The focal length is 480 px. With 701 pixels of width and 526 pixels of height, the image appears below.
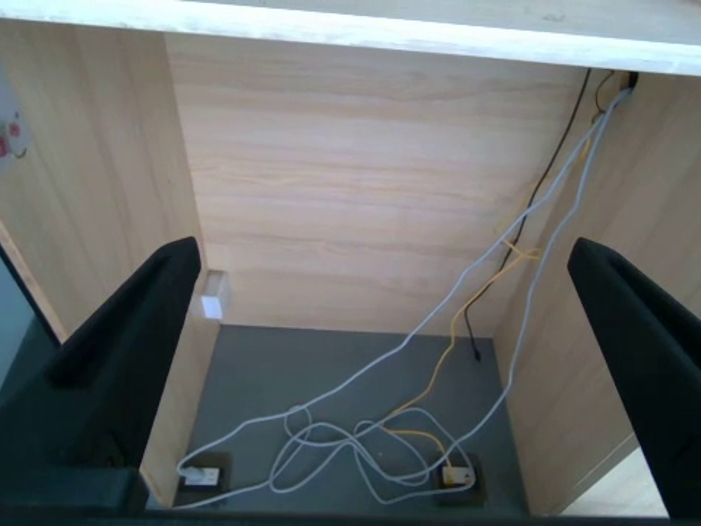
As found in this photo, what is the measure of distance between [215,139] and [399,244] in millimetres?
437

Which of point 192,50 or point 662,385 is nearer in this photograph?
point 662,385

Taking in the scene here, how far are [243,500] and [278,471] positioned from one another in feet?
0.291

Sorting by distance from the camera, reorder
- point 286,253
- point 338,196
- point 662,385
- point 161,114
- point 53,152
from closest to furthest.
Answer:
point 662,385 < point 53,152 < point 161,114 < point 338,196 < point 286,253

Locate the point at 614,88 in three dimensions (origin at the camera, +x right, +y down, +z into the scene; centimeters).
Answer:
(42.9, -28.3, 81.1)

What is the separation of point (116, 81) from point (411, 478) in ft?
3.020

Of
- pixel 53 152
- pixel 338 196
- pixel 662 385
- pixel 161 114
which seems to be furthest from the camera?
pixel 338 196

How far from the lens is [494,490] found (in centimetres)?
106.2

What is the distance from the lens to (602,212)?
2.773 ft

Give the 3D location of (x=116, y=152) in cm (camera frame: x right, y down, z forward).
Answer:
(-30.6, -14.3, 65.5)

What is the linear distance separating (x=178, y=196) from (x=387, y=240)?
435 mm

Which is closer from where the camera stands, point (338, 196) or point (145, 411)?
point (145, 411)

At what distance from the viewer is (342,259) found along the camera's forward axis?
111.9cm

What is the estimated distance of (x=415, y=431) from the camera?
1122 millimetres

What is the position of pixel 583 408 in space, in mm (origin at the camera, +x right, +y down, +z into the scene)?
(411, 257, 866)

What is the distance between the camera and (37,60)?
484 millimetres

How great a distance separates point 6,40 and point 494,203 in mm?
823

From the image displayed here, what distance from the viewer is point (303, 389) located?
1.174m

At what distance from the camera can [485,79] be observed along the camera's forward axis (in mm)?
832

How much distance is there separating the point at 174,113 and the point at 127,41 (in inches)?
7.49

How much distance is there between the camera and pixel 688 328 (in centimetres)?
8.9

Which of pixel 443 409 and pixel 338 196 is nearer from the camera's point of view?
pixel 338 196

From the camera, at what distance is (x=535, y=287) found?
1.072 metres
